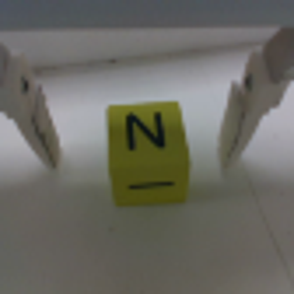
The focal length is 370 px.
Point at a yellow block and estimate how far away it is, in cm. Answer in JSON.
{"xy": [148, 152], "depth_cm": 14.9}
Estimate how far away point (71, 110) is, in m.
0.215
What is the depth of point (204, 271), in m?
0.158
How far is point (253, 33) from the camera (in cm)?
24.6
